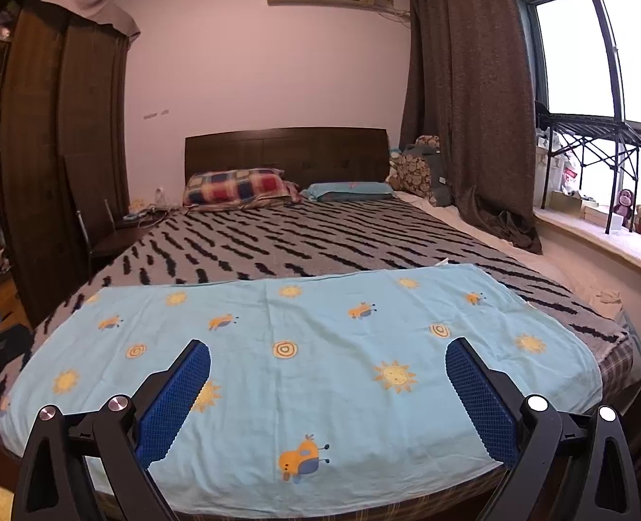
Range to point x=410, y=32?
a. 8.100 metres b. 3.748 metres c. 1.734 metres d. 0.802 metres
c
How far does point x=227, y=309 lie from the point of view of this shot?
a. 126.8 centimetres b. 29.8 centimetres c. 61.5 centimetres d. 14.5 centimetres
c
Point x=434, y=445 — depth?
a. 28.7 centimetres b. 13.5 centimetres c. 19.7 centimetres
a
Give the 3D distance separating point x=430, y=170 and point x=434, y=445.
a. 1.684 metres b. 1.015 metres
a
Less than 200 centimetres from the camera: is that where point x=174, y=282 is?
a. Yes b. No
a
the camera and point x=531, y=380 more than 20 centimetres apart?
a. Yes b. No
a
